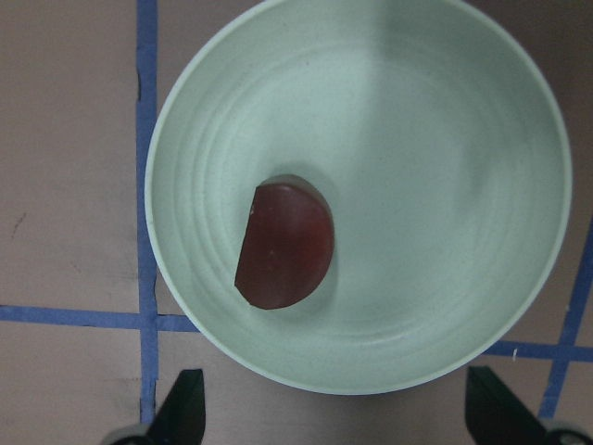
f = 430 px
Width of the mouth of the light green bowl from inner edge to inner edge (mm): 191
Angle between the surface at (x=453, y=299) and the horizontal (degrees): 24
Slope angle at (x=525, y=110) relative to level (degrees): 50
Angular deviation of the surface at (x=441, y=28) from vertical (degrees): 44
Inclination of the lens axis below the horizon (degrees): 75
